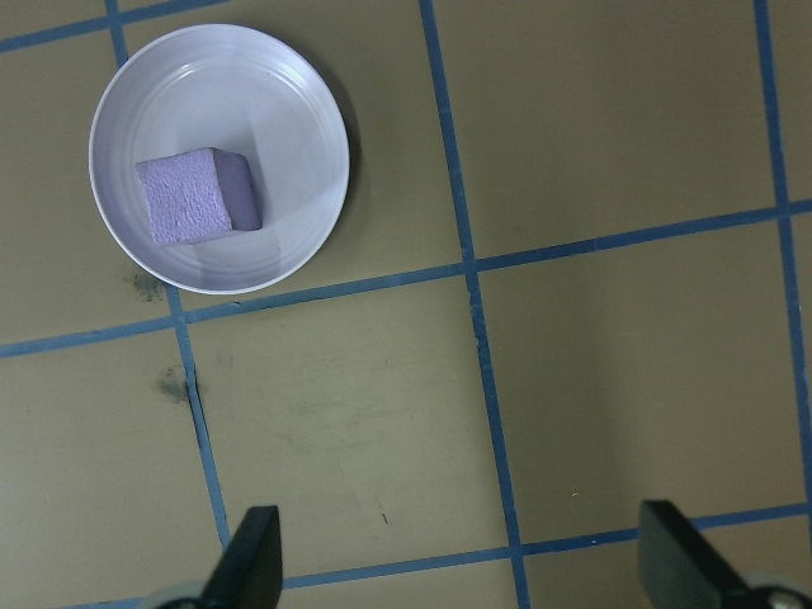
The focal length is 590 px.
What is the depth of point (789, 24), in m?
0.428
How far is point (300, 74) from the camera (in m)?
0.434
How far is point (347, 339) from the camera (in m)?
0.471
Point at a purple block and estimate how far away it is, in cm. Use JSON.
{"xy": [196, 193], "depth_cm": 40.0}
